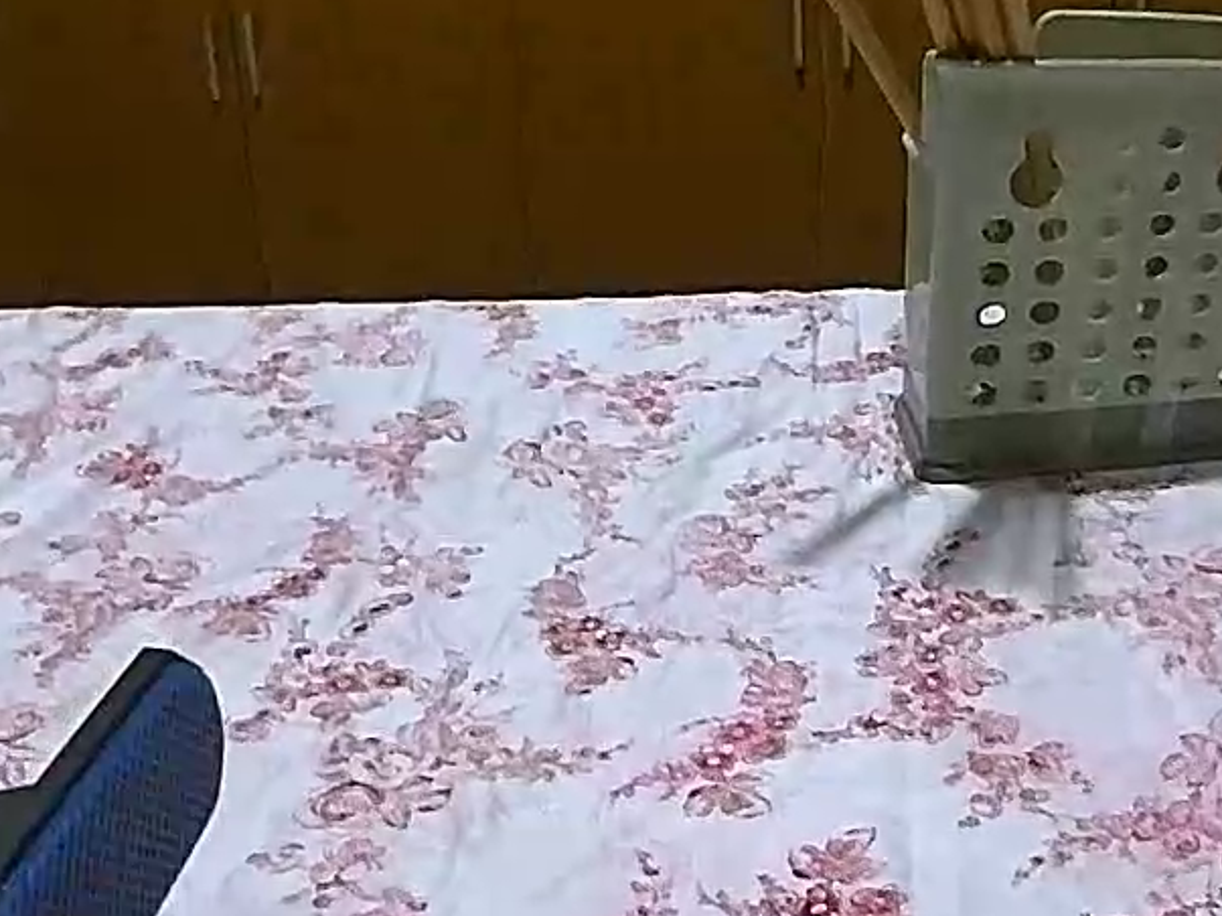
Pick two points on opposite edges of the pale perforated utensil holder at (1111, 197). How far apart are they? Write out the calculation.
Real size ≈ 15.5 cm
Edge pixels: (1107, 470), (1123, 13)
Size in pixels = √((1123 - 1107)² + (470 - 13)²) = 457 px
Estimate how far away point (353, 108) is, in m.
1.53
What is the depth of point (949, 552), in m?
0.37
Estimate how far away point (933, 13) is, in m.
0.34
